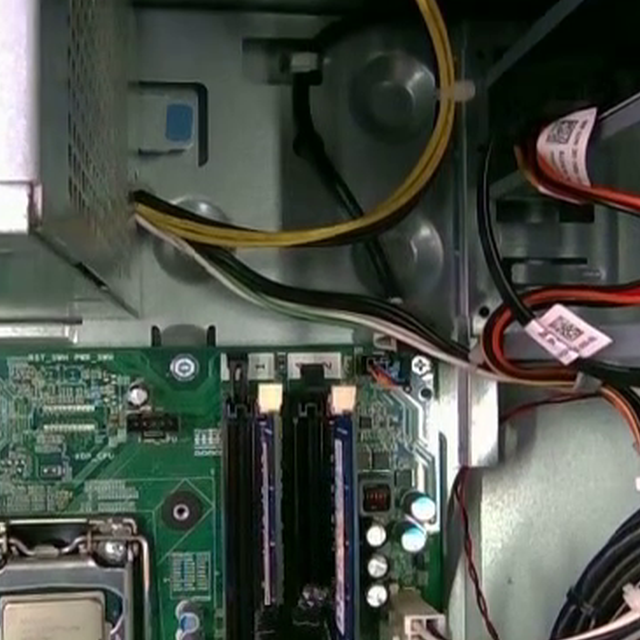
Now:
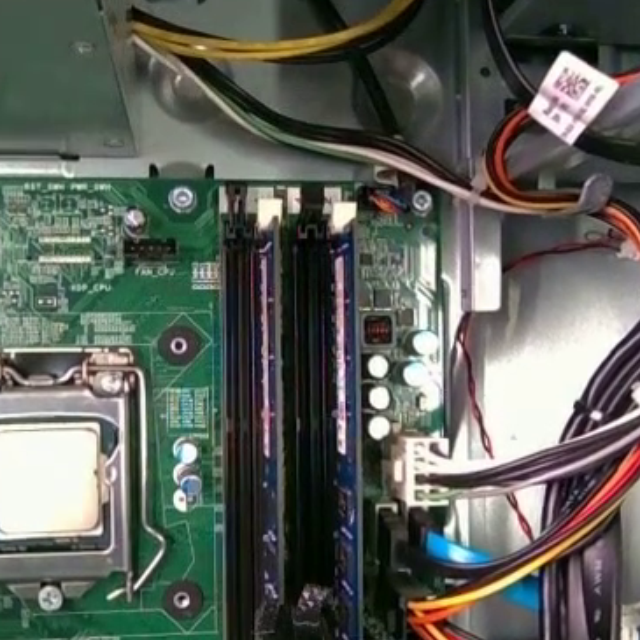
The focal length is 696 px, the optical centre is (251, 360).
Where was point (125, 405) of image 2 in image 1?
[128, 573]
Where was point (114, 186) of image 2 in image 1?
[117, 356]
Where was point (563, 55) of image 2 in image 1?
[557, 306]
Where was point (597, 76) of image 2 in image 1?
[590, 329]
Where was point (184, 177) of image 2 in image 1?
[186, 344]
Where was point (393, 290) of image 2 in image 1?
[392, 452]
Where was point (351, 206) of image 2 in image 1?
[351, 388]
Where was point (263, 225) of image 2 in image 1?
[264, 409]
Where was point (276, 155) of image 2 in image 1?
[277, 316]
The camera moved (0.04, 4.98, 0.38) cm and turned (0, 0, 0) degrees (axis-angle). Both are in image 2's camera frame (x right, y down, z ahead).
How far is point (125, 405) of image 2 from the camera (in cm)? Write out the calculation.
Same point in image 1: (128, 573)
Lens distortion: small
Corrected for the turn = (128, 573) rotated by (0, 0, 0) degrees = (128, 573)
Parallax in y = 573 - 405 = 168 px
Pixels from centre = 573 - 360 = 213 px
Depth = (focal length * move down - pixels from centre * move ahead) / parallax = (696 * 4.98 - 213 * 0.38) / 168 = (3466.08 - 80.94) / 168 = 3385.14 / 168 = 20.1 cm
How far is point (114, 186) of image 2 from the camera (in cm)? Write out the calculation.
Same point in image 1: (117, 356)
Lens distortion: small
Corrected for the turn = (117, 356) rotated by (0, 0, 0) degrees = (117, 356)
Parallax in y = 356 - 186 = 170 px
Pixels from centre = 356 - 360 = -4 px
Depth = (focal length * move down - pixels from centre * move ahead) / parallax = (696 * 4.98 - (-4) * 0.38) / 170 = (3466.08 - (-1.52)) / 170 = 3467.6 / 170 = 20.4 cm
